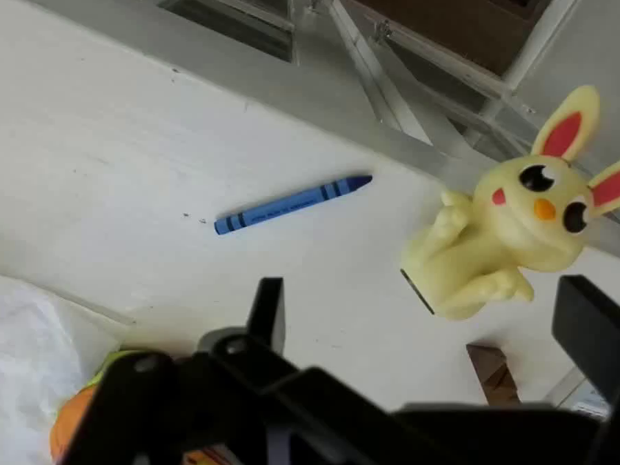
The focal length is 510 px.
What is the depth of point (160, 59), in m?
0.228
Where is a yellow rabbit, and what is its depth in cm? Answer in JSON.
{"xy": [506, 213], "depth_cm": 23.8}
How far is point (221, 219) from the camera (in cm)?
26.9
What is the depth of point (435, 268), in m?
0.249
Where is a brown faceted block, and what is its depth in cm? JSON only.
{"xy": [493, 374], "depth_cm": 33.3}
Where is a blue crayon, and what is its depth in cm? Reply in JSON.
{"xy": [292, 204], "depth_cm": 26.4}
